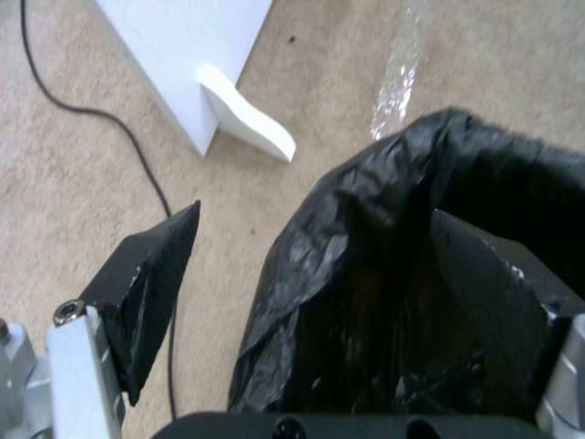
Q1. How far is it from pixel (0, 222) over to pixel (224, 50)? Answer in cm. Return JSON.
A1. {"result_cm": 46.6}

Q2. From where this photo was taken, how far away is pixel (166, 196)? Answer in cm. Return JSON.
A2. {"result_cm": 50.0}

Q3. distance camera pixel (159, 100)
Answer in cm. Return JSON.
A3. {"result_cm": 39.0}

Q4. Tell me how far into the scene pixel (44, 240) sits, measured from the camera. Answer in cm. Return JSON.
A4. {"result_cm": 50.7}

